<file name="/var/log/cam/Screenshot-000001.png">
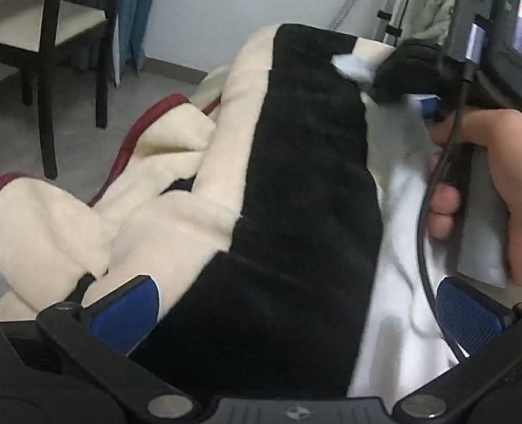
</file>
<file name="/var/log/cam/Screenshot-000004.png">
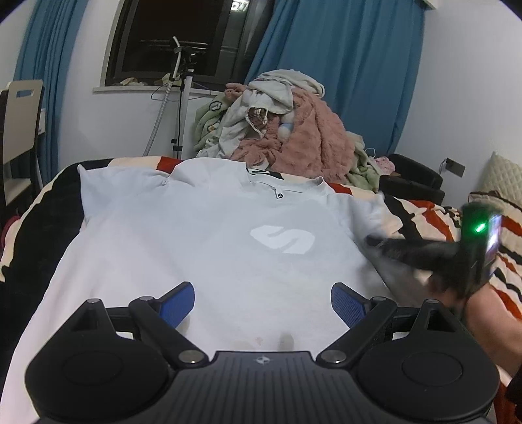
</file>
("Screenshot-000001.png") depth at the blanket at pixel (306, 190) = 27.3 cm
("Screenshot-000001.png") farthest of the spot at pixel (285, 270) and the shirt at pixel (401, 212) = the shirt at pixel (401, 212)
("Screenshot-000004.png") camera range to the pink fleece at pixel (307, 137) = 109.2 cm
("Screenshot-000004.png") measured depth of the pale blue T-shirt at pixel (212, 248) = 31.7 cm
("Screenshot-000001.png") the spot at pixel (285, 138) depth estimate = 30.1 cm
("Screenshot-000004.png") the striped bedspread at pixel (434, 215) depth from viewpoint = 70.8 cm
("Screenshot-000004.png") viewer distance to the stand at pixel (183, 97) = 111.4 cm
